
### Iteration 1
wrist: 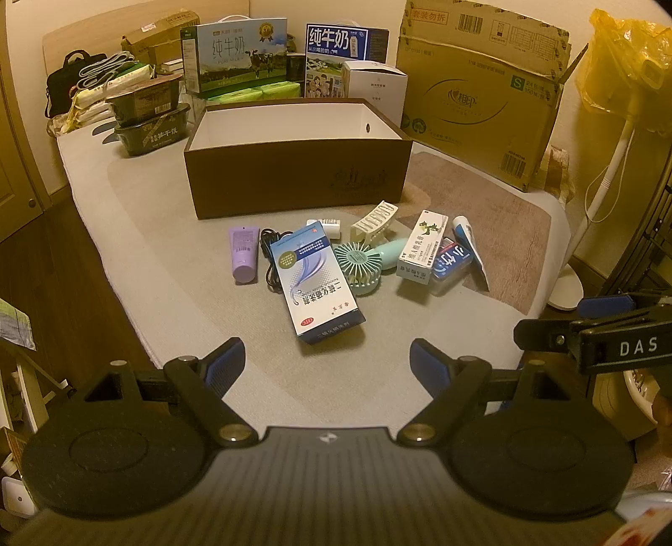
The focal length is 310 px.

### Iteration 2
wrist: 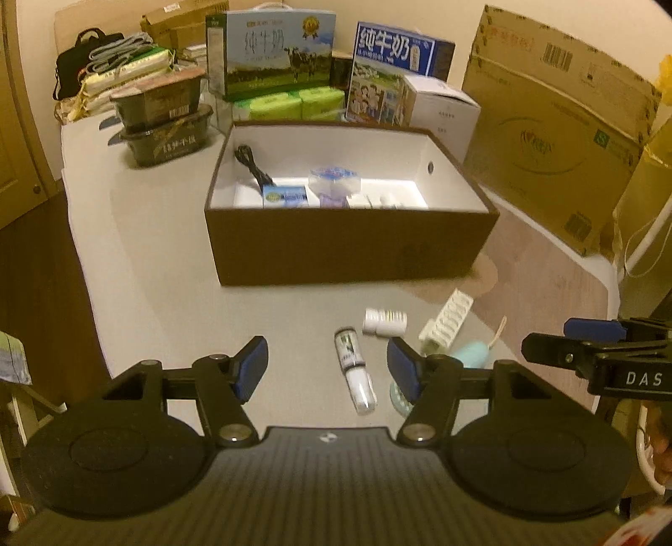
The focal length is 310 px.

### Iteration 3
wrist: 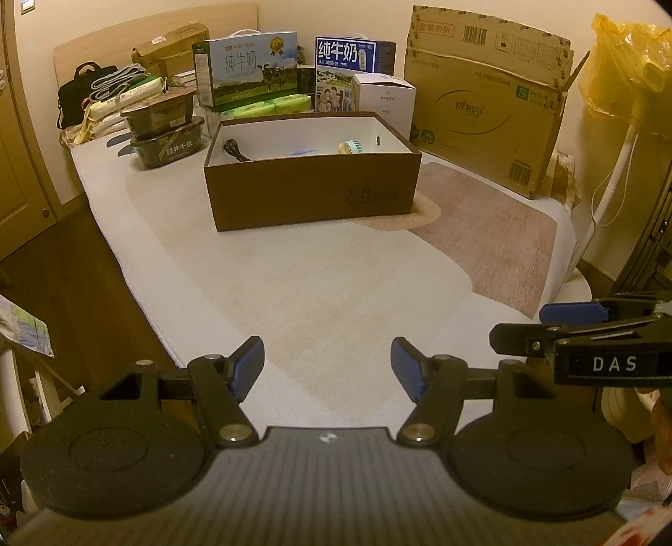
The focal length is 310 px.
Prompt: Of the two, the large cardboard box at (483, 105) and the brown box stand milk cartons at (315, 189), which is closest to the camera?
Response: brown box stand milk cartons

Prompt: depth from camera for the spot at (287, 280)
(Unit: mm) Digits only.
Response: 426

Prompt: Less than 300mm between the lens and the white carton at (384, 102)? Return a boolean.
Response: False

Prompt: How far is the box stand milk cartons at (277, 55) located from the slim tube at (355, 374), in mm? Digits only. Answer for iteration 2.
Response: 633

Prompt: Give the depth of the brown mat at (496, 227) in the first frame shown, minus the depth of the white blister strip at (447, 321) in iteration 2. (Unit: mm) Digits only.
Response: 184

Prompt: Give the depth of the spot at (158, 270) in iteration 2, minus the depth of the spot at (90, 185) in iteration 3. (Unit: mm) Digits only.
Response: -267

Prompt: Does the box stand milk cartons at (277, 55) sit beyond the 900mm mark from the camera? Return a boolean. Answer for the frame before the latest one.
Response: False

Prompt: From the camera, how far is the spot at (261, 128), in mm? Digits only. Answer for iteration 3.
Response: 620

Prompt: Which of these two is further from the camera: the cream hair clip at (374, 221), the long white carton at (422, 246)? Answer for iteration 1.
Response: cream hair clip

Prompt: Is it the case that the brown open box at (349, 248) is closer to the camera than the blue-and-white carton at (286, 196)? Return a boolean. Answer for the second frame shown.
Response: True

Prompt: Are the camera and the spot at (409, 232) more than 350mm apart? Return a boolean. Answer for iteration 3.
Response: True

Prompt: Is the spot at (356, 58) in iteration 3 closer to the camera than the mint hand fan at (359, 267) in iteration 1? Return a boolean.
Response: False

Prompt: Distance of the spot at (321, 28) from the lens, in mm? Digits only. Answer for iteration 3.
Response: 1412

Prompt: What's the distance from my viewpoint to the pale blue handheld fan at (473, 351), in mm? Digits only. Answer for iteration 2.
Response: 316

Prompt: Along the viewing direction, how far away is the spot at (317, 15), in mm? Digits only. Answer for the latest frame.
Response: 1367

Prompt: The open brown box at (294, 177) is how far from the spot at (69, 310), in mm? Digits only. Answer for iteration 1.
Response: 1058

